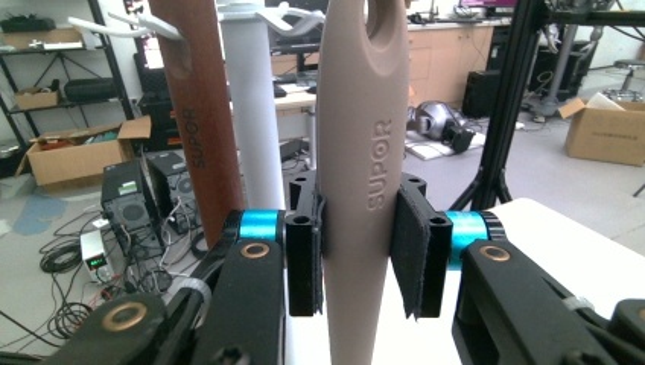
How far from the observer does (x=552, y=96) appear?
3227 millimetres

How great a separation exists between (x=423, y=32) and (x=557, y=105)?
5.000 ft

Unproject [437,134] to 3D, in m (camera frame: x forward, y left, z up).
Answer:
(2.590, -0.900, 0.372)

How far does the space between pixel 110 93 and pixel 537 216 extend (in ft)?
9.083

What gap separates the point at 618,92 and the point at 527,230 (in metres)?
3.969

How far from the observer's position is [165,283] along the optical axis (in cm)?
139.7

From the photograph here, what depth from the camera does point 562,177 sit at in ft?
7.096

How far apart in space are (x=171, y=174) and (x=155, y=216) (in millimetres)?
212

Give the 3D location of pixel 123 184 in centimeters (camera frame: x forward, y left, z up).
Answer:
(147.3, 89.2, -1.3)

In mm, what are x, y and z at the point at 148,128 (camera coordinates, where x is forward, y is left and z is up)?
(2331, 1237, 379)

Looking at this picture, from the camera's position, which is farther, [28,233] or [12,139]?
[12,139]

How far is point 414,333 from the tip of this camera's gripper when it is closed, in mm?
429

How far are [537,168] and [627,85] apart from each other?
7.893 ft

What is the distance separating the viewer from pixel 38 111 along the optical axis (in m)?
2.481

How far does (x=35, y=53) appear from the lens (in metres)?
2.355

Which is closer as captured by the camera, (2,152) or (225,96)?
(225,96)

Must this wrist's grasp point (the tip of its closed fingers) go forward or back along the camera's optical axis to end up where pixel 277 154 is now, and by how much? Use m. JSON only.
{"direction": "forward", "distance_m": 0.050}

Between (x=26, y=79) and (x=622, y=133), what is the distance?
4.212 metres

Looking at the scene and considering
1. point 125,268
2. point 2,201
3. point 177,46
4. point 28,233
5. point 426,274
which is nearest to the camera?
point 426,274

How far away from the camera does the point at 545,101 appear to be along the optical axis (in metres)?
3.259

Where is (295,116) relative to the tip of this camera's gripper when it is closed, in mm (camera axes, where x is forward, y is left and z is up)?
(1930, 176, 413)

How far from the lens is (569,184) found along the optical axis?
2.070 metres

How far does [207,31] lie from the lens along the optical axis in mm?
99

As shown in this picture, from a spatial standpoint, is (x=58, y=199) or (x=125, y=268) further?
(x=58, y=199)

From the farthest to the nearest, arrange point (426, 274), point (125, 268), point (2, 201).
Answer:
point (2, 201), point (125, 268), point (426, 274)

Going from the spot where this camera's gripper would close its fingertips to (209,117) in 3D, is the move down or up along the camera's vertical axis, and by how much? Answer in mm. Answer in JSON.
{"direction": "up", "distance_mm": 29}

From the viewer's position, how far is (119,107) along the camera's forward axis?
8.617ft
